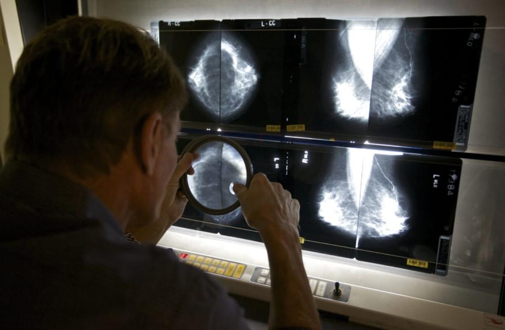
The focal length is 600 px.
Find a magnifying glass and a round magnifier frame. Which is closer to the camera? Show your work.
Magnifying glass: pixel (216, 174), depth ≈ 112.1 cm
Round magnifier frame: pixel (184, 176), depth ≈ 96.2 cm
Comparison: 96.2 < 112.1
Closer: round magnifier frame
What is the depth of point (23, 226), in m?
0.598
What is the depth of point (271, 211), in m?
0.870
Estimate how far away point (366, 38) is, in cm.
97.6
